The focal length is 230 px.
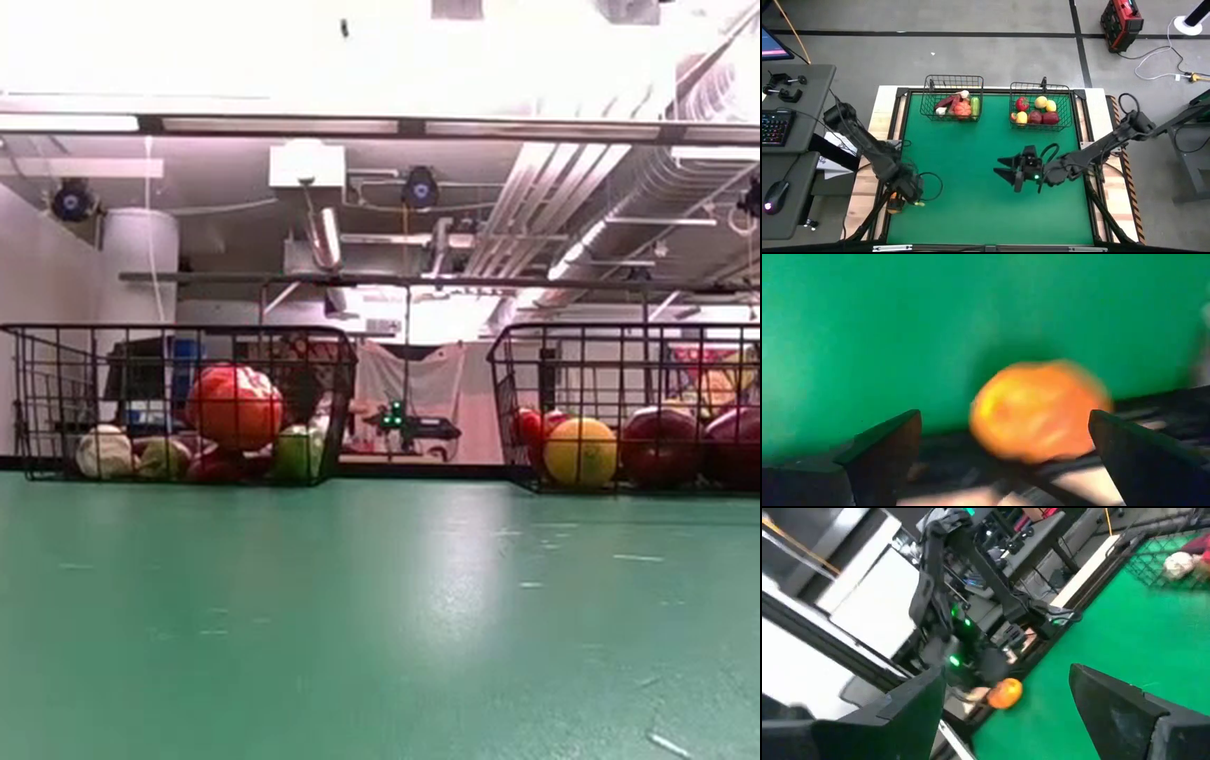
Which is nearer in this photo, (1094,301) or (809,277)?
(809,277)

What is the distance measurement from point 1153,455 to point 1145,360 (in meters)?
0.180

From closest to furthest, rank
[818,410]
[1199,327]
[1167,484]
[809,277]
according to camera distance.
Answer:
[1167,484]
[809,277]
[818,410]
[1199,327]

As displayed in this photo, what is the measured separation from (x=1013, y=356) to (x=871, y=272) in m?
0.112

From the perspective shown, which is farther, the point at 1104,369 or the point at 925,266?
the point at 1104,369

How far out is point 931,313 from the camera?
0.503 ft

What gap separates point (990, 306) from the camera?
0.524ft

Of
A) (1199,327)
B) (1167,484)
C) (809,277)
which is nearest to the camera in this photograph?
(1167,484)

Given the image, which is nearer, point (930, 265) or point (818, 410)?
point (930, 265)

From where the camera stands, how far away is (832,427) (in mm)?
175

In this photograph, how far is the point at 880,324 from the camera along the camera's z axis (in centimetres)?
14.9

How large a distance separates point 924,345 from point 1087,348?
0.441 ft

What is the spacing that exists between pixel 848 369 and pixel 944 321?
0.076m

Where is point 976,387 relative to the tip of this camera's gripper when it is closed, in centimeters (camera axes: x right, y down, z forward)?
(-1.9, -1.5, 7.7)

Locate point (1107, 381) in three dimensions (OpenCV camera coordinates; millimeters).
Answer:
(115, -1, 215)

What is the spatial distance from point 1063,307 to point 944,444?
0.466ft

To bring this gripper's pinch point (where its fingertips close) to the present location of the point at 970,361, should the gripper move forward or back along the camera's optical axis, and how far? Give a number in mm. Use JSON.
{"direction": "forward", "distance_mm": 66}

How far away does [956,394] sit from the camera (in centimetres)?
18.6

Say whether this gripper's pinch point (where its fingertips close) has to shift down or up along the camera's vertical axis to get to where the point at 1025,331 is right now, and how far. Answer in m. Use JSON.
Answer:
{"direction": "up", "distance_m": 0.058}

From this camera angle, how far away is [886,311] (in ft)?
0.479

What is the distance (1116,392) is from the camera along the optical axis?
0.737 feet

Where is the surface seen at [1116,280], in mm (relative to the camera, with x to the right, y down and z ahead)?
(98, -78, 171)

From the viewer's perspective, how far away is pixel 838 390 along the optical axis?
0.535 feet

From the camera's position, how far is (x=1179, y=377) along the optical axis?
0.231 meters

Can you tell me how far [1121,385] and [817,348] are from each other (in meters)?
0.256

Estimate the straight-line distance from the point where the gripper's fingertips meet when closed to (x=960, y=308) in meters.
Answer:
0.089

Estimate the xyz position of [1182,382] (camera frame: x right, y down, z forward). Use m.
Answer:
(0.203, -0.001, 0.233)
